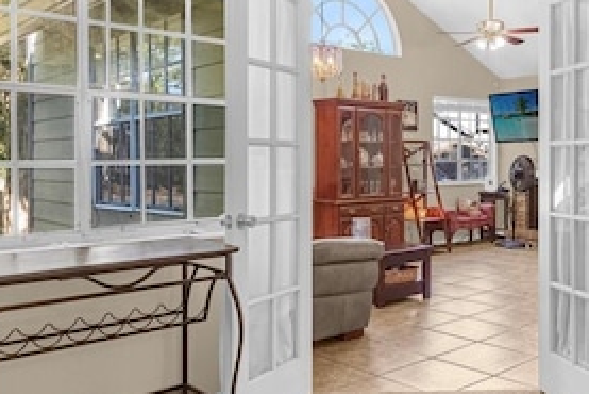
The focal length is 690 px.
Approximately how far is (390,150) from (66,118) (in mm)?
4568

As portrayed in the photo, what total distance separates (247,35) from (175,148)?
2.61 ft

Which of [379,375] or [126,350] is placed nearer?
[126,350]

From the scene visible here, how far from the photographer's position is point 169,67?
3431 millimetres

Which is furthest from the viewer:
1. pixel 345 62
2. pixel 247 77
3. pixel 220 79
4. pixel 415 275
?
pixel 345 62

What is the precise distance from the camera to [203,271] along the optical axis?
325cm

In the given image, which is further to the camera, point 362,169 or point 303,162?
point 362,169

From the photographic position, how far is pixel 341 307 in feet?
15.1

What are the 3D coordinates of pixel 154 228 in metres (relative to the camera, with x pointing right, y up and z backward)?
(-0.64, -0.14, -3.39)

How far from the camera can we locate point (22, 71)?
9.96 ft

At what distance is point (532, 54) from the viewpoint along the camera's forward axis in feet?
28.7

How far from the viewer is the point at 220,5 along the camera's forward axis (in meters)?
3.59

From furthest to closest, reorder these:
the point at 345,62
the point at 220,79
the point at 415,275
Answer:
1. the point at 345,62
2. the point at 415,275
3. the point at 220,79

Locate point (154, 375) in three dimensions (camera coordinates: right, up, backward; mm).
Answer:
(-611, -797, -3263)

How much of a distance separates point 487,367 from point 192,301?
5.95 feet

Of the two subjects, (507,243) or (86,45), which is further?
(507,243)

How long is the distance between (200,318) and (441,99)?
6.63 metres

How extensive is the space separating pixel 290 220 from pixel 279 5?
1019mm

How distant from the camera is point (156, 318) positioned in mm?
2960

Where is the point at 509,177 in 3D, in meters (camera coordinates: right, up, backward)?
(3.06, 0.28, -9.49)

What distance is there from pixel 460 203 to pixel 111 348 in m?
6.87

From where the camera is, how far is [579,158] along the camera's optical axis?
311cm

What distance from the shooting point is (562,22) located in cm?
321
